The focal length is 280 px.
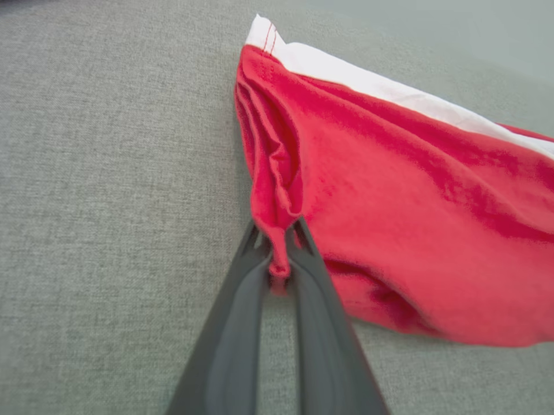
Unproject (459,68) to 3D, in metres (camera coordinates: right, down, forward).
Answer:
(0.205, -0.157, 0.312)

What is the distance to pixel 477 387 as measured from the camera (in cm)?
14.2

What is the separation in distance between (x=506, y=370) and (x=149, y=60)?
10.67 inches

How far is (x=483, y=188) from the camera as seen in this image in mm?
175

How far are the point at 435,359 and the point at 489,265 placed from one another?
0.208 ft

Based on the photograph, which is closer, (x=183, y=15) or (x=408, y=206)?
(x=408, y=206)

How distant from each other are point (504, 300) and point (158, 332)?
172 millimetres

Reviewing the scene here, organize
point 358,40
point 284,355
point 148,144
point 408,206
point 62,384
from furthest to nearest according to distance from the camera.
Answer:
point 358,40 → point 408,206 → point 148,144 → point 284,355 → point 62,384

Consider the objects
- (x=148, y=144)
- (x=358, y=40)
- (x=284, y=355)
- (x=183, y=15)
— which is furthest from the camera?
(x=358, y=40)

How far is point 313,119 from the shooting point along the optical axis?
170 mm

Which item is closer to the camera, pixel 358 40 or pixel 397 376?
pixel 397 376

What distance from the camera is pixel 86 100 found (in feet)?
0.466

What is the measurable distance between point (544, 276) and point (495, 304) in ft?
0.173

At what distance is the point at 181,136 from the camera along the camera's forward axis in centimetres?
14.9

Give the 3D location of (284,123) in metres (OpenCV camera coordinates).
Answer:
(0.004, -0.047, 0.157)

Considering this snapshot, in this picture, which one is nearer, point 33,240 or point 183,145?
point 33,240

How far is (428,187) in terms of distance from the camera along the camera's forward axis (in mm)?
174

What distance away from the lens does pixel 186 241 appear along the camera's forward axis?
0.411 ft

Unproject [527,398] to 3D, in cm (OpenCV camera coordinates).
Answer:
(13.5, 10.3, 14.9)

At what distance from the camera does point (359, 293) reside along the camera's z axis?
13.3cm

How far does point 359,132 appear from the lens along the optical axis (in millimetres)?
175

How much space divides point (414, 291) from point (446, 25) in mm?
741

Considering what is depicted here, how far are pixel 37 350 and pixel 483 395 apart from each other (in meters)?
0.199
